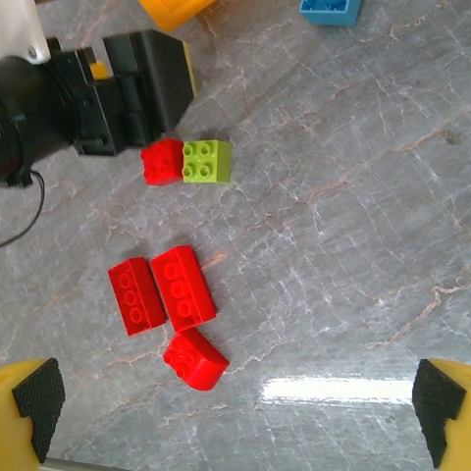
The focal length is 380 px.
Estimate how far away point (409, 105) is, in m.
0.23
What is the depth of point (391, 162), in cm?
24.1
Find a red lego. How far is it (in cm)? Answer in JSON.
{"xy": [161, 162], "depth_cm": 31.4}
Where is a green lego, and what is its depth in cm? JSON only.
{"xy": [207, 160], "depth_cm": 29.2}
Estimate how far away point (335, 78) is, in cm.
25.7
